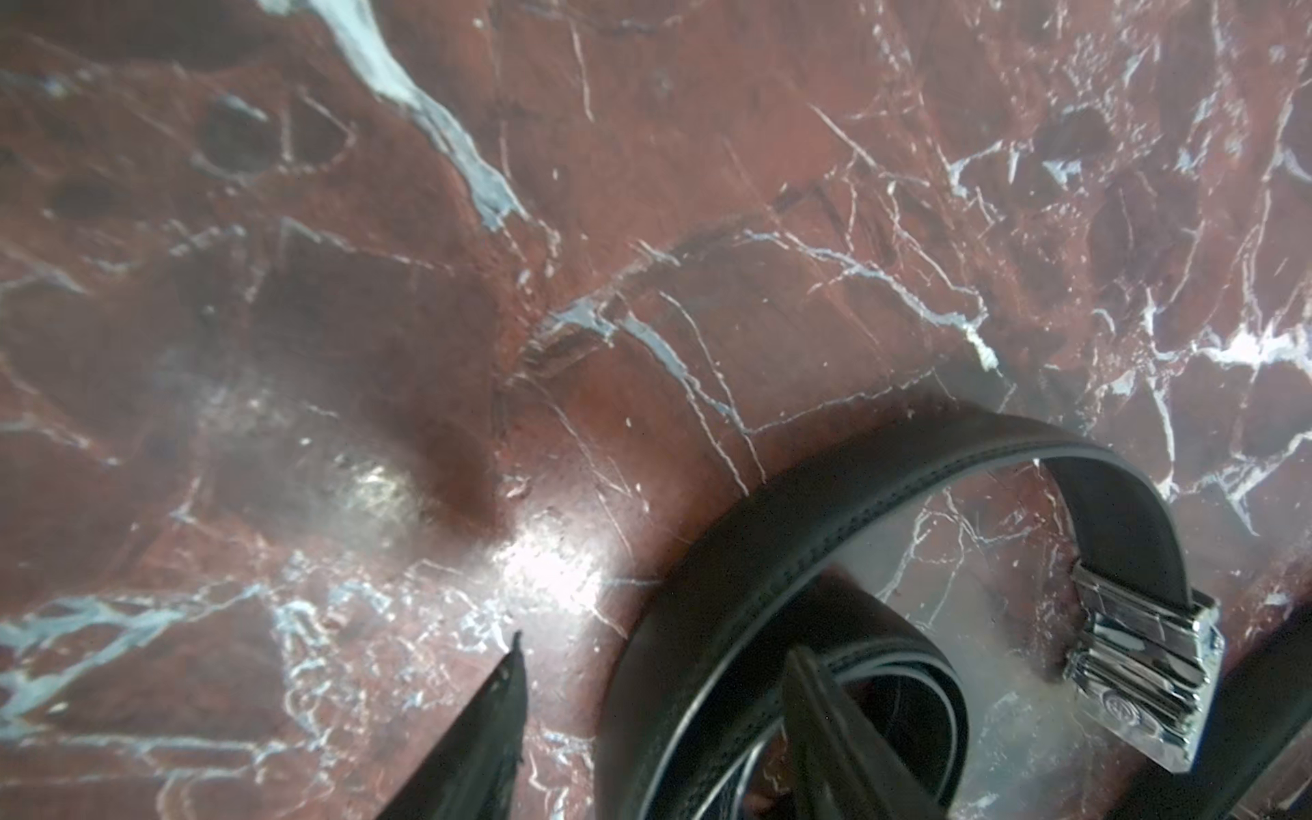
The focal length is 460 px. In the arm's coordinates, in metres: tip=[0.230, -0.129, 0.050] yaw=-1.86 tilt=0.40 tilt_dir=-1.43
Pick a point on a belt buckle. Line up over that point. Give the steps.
Belt buckle: at (1145, 656)
Where the gripper would land: (606, 558)
Offset right in the picture ≈ 0.230 m
Offset up in the picture ≈ -0.081 m
Picture right, in the arm's axes = (cos(yaw), sin(yaw)) = (cos(-1.86), sin(-1.86)) = (-0.285, -0.958)
Picture up, in the arm's axes = (-sin(yaw), cos(yaw)) = (0.958, -0.285)
Move = offset right × picture right + offset up × picture up = 0.230 × (-0.285, -0.958) + (-0.081) × (0.958, -0.285) = (-0.143, -0.197) m
Target = tip + move = (0.230, -0.129) + (-0.143, -0.197) = (0.087, -0.326) m
Distance to move = √((-0.143)² + (-0.197)²) = 0.243 m
Lined up before moving (within 0.02 m)? 0.243 ≥ 0.02, so no
